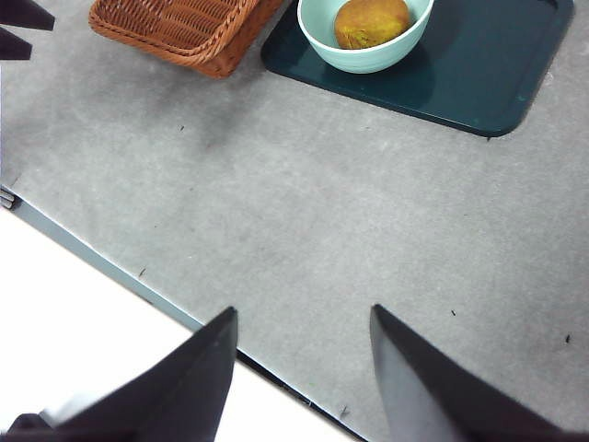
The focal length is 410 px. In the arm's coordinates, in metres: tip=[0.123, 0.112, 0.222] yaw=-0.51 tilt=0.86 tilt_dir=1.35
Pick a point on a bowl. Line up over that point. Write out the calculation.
Bowl: at (316, 14)
Where the gripper would land: (388, 377)
Error right in the picture ≈ -0.035 m
Error up in the picture ≈ 0.314 m
Picture right, in the arm's axes = (cos(yaw), sin(yaw)) = (cos(-0.51), sin(-0.51)) = (0.873, -0.488)
Picture up, in the arm's axes = (-sin(yaw), cos(yaw)) = (0.488, 0.873)
Move = error right · picture right + error up · picture up = -0.035 · (0.873, -0.488) + 0.314 · (0.488, 0.873) = (0.123, 0.291) m
Target = tip + move = (0.123, 0.112) + (0.123, 0.291) = (0.246, 0.403) m
Length of the move = √(0.123² + 0.291²) = 0.316 m
Already lined up (within 0.02 m)? 0.316 ≥ 0.02, so no
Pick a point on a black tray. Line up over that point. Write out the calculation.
Black tray: at (473, 73)
Where the gripper would land: (388, 377)
Error right in the picture ≈ 0.096 m
Error up in the picture ≈ 0.252 m
Picture right, in the arm's axes = (cos(yaw), sin(yaw)) = (cos(-0.51), sin(-0.51)) = (0.873, -0.488)
Picture up, in the arm's axes = (-sin(yaw), cos(yaw)) = (0.488, 0.873)
Move = error right · picture right + error up · picture up = 0.096 · (0.873, -0.488) + 0.252 · (0.488, 0.873) = (0.207, 0.173) m
Target = tip + move = (0.123, 0.112) + (0.207, 0.173) = (0.330, 0.285) m
Length of the move = √(0.207² + 0.173²) = 0.270 m
Already lined up (within 0.02 m)? 0.270 ≥ 0.02, so no
